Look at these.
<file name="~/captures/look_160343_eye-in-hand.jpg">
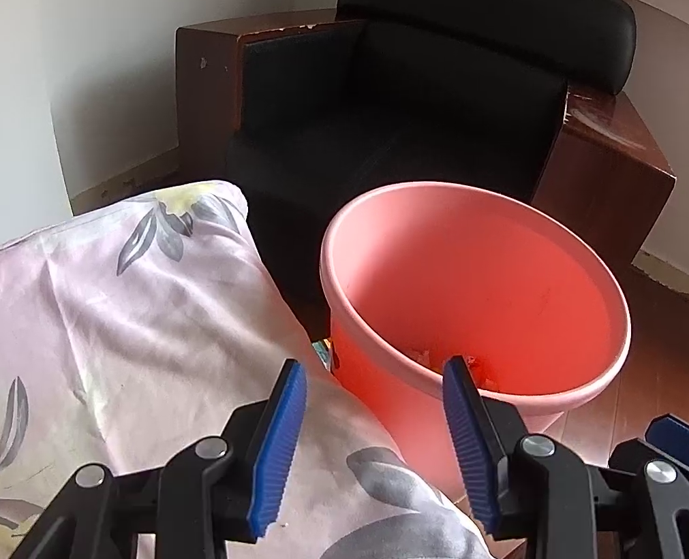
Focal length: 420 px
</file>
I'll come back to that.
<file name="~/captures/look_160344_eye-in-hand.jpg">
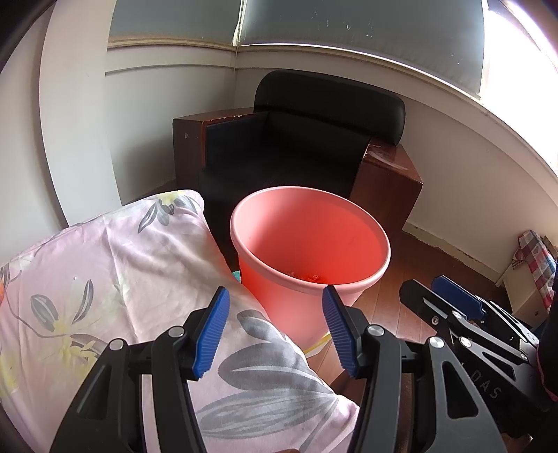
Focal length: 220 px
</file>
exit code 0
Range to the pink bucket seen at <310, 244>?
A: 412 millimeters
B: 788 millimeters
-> A
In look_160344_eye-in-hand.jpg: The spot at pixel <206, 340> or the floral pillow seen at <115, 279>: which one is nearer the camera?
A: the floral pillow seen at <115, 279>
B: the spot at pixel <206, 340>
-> B
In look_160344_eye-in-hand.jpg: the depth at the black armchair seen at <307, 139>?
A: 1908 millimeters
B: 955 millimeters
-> B
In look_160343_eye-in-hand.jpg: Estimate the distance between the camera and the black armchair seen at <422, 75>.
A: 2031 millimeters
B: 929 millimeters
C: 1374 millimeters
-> B
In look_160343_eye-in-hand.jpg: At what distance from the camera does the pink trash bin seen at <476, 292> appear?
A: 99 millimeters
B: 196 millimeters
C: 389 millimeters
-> C
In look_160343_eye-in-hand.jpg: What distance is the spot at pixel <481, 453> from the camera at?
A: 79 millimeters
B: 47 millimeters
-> A
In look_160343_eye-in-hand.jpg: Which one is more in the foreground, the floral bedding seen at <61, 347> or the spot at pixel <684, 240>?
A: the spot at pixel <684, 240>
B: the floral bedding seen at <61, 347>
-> B
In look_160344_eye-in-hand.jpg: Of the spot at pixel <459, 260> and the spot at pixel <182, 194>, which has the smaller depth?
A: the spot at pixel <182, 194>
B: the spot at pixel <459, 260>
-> A
